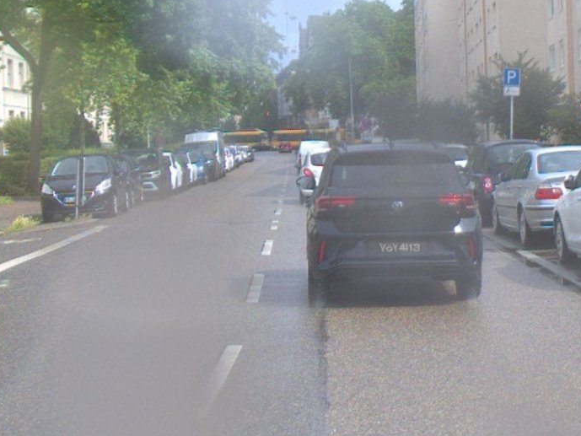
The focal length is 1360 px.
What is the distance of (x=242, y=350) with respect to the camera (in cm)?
1056

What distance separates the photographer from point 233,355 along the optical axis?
34.6 ft

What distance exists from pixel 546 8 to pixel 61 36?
3521cm

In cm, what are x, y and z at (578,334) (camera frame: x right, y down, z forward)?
(240, 92, 1123)

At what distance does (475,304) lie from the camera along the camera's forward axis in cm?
1295

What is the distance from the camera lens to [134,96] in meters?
73.6

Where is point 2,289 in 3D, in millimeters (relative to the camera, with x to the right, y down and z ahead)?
(-3180, 750, 15484)

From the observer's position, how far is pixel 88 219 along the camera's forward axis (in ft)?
97.3

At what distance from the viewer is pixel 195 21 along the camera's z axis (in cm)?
4477

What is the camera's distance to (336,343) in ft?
35.6

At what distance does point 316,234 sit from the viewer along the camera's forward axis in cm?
1290

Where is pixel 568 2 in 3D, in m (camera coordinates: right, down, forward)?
(13.68, -10.06, 65.73)

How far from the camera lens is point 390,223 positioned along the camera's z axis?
12.8 metres

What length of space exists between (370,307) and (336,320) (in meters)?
0.52
